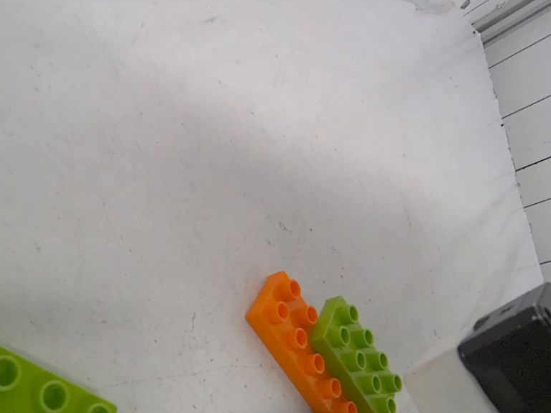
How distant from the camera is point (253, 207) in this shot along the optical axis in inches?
10.17

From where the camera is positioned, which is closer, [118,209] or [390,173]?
[118,209]

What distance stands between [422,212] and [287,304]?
0.24 metres

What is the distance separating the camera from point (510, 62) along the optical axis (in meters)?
0.83

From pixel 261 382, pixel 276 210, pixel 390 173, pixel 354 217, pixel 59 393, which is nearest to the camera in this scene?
pixel 59 393

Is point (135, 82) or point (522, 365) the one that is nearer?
point (522, 365)

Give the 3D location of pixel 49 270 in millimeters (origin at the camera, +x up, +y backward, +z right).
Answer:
(-20, -154, -77)

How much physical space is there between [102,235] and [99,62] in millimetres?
73

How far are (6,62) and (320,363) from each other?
0.18 meters

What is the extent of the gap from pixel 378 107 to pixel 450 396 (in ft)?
1.06

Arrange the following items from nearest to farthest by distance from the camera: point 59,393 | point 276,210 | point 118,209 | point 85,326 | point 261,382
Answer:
point 59,393
point 85,326
point 118,209
point 261,382
point 276,210

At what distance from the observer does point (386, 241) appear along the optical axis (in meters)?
0.38

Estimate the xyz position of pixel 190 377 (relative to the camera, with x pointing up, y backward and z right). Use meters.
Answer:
(-0.065, -0.186, -0.034)

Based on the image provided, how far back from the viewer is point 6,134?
0.16 meters

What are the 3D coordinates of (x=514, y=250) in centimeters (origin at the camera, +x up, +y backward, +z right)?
(-5.8, -65.8, 28.9)

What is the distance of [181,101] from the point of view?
0.24m

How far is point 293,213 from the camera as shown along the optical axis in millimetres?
288

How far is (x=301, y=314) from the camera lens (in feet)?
0.78

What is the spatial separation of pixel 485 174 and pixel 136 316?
56.9cm

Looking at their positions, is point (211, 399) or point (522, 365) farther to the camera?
point (211, 399)

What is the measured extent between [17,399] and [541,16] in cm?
87.7

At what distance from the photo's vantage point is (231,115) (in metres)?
0.27

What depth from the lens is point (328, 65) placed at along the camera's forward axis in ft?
1.28
